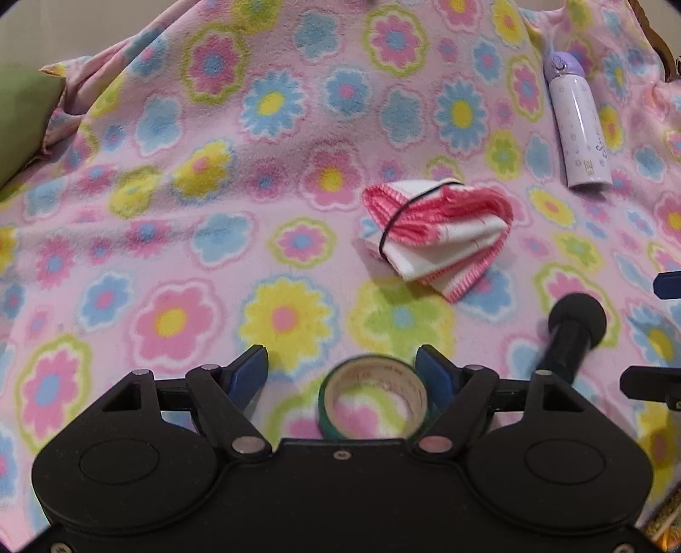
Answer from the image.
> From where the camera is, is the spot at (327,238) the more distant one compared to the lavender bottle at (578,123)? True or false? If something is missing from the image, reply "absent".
False
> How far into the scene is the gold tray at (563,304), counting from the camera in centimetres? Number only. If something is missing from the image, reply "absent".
absent
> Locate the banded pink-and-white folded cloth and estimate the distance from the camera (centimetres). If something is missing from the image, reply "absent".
(438,234), 15.1 cm
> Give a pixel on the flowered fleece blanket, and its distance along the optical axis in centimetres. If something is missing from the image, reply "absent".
(170,178), 23.1 cm
